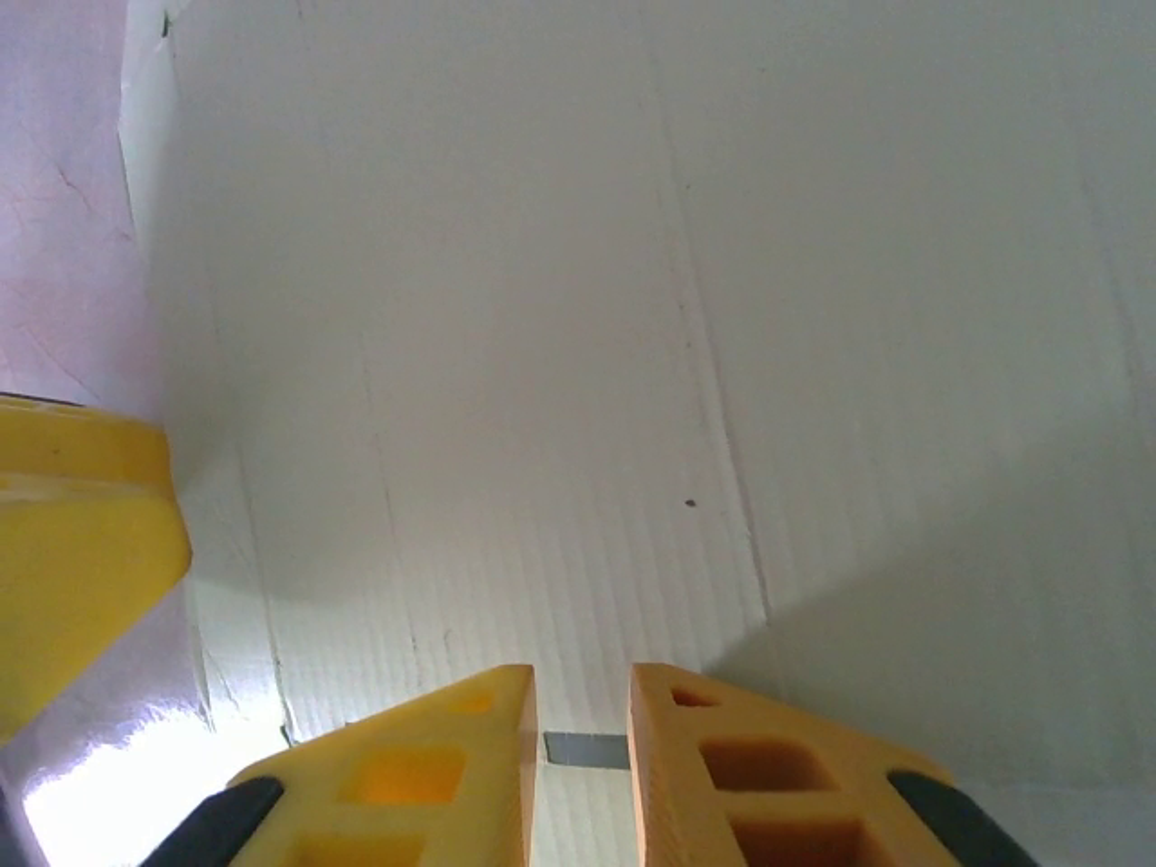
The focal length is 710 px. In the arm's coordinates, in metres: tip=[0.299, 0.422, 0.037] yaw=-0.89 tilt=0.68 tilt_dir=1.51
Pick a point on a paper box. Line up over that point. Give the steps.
Paper box: at (633, 307)
Where the gripper would land: (643, 661)
Error right in the image ≈ 0.000 m
Error up in the image ≈ 0.054 m
Image right, in the arm's axes = (cos(yaw), sin(yaw)) = (cos(-0.89), sin(-0.89)) = (0.629, -0.777)
Image up, in the arm's axes = (-sin(yaw), cos(yaw)) = (0.777, 0.629)
Move = error right * image right + error up * image up = 0.000 * (0.629, -0.777) + 0.054 * (0.777, 0.629) = (0.042, 0.034) m
New position = tip + move = (0.299, 0.422) + (0.042, 0.034) = (0.341, 0.456) m
Length of the move = sqrt(0.042^2 + 0.034^2) = 0.054 m
Lined up to begin with (within 0.02 m)? 0.054 >= 0.02, so no
